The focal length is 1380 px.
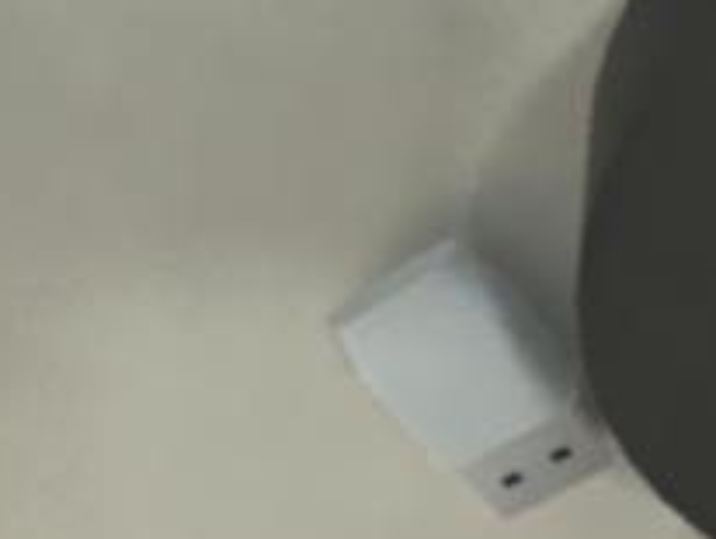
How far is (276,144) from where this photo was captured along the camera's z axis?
13.4 cm

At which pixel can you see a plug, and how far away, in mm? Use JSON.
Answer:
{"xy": [474, 377], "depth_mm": 135}

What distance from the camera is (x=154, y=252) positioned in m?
0.143

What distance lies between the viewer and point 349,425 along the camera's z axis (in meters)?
0.149

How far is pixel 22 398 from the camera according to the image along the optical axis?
155 millimetres

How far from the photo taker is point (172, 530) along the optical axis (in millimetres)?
161

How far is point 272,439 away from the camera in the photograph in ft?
0.499

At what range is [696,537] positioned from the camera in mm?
149
